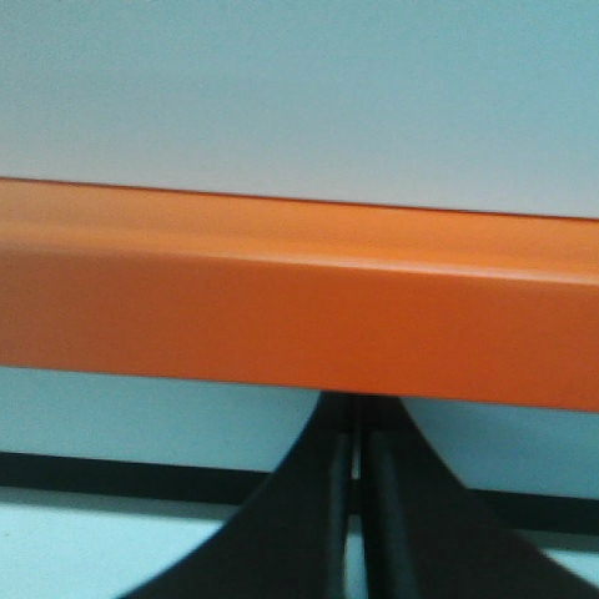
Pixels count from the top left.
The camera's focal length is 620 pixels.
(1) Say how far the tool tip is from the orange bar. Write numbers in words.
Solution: Two inches.
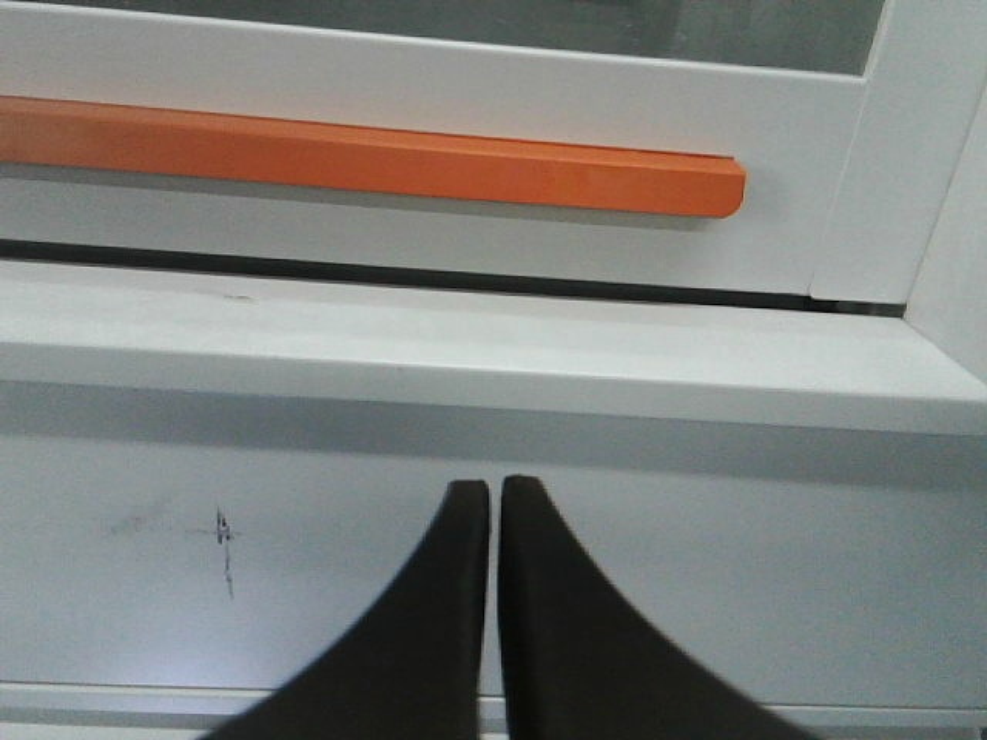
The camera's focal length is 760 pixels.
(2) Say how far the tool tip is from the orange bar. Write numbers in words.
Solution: Eleven inches.
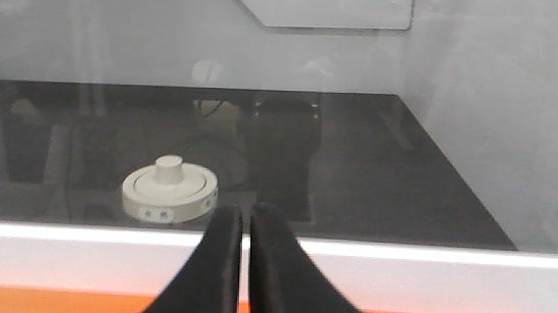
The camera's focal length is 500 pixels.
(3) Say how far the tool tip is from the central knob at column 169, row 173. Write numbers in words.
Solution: Thirteen inches.
